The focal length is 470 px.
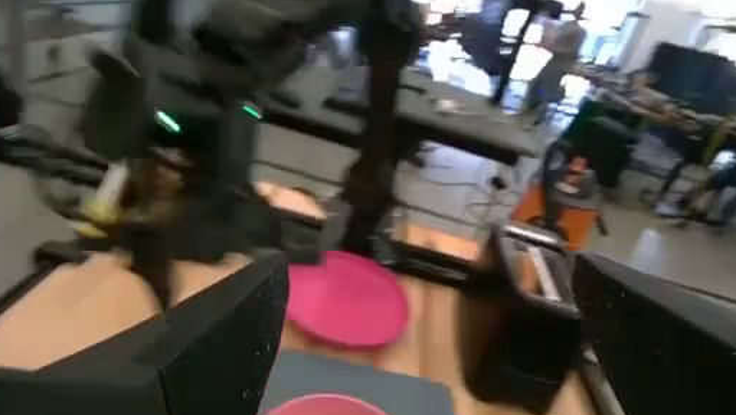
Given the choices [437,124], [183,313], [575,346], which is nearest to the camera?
[183,313]

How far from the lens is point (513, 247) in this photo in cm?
65.0

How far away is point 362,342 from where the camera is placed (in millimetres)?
620

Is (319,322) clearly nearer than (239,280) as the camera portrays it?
No

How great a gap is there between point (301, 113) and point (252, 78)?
32.78 inches

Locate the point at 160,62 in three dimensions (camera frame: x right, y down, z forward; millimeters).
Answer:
(-132, -93, 300)

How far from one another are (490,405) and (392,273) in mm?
266

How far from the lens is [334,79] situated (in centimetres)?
147.5

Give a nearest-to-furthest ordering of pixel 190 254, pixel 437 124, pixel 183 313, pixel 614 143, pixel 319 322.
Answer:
pixel 183 313, pixel 190 254, pixel 319 322, pixel 437 124, pixel 614 143

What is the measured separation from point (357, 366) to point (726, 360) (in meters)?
0.56

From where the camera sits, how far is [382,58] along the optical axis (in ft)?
1.89

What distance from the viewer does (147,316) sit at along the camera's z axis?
22.31 inches

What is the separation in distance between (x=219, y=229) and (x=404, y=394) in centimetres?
35.5

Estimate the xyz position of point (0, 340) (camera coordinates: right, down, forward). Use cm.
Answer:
(-36.9, 13.4, 48.9)

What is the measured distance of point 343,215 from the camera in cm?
85.8

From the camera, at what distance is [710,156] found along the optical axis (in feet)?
12.35

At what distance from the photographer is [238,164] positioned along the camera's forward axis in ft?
1.19

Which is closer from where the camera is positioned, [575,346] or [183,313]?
[183,313]

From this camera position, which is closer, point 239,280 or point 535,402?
point 239,280

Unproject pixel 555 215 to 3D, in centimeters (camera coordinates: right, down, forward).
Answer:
(102.4, 4.3, 249.9)

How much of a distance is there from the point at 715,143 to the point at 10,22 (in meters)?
4.79

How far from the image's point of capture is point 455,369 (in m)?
0.63

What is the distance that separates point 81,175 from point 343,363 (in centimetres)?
51.5
